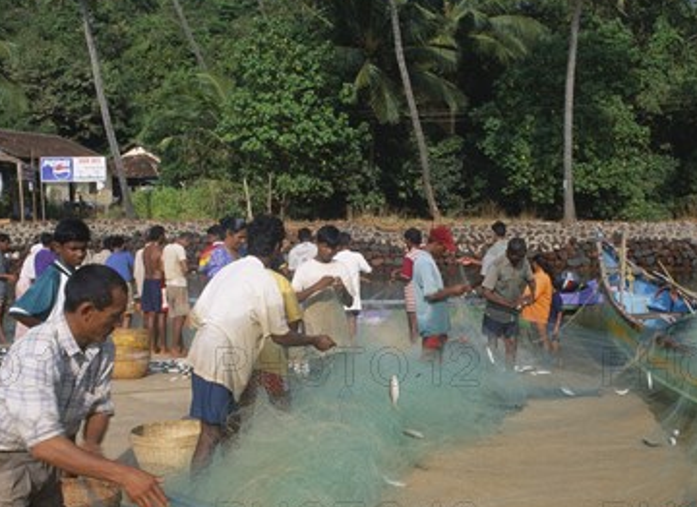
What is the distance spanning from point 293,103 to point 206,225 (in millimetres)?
4983

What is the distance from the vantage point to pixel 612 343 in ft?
32.0

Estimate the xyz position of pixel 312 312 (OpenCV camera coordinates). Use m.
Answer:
(-0.30, 0.50, 8.54)

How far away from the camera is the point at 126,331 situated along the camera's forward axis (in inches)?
420

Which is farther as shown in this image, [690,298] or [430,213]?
[430,213]

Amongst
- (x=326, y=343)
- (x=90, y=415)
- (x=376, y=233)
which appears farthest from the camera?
(x=376, y=233)

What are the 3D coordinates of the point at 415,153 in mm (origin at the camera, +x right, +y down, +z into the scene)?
(2126, -3154, 31913)

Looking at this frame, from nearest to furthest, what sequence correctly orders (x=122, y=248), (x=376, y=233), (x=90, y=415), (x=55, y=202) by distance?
(x=90, y=415) < (x=122, y=248) < (x=376, y=233) < (x=55, y=202)

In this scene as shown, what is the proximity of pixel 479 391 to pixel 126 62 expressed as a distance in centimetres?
3995

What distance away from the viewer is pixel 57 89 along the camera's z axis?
4257cm

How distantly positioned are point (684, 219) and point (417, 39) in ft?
32.2

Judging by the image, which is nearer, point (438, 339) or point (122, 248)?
point (438, 339)

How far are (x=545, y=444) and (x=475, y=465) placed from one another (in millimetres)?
511

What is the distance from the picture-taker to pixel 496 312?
9219 millimetres

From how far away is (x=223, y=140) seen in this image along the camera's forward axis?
28.8m

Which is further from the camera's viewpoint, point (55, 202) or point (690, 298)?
point (55, 202)

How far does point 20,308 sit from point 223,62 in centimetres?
2972

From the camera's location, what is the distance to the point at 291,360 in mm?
6662

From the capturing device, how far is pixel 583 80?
29245 millimetres

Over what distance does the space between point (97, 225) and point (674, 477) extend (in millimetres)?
27806

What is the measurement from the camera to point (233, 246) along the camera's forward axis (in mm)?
7835

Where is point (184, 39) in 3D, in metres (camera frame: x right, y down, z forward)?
(-6.81, -8.92, 42.89)

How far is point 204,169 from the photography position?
3536cm
